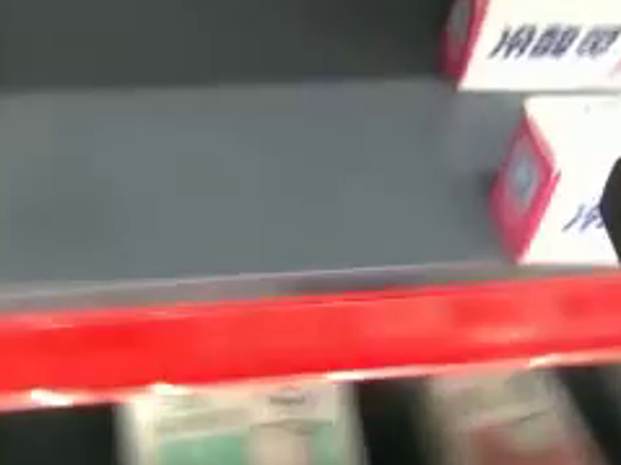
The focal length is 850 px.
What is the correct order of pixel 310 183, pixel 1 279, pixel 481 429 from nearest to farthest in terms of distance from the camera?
pixel 1 279 → pixel 310 183 → pixel 481 429

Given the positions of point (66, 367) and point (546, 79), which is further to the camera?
point (546, 79)

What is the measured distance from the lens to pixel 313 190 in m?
0.39

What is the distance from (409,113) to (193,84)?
4.31 inches

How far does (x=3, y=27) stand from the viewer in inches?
17.17

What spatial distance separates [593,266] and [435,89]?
0.13 meters

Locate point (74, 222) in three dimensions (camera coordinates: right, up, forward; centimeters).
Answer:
(-10.0, 0.4, 34.9)

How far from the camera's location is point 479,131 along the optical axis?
0.43m

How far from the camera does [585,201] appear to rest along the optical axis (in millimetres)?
339

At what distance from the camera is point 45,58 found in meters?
0.42

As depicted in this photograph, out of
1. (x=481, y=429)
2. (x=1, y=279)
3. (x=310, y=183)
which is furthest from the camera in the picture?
(x=481, y=429)

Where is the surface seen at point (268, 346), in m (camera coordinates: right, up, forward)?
(-0.018, -0.047, 0.346)

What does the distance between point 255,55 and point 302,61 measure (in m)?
0.03

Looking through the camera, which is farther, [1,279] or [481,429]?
[481,429]

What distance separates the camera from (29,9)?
0.45 metres

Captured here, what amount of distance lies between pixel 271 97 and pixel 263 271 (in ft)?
0.39

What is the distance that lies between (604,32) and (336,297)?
0.686ft

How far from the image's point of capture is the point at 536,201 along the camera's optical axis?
0.34 meters

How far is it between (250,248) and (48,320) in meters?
0.09

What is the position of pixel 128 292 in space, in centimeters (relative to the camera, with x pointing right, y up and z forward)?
(-7.2, -2.4, 32.8)

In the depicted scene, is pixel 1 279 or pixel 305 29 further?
pixel 305 29

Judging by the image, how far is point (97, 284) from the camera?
0.33 m

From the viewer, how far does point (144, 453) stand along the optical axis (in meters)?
0.61
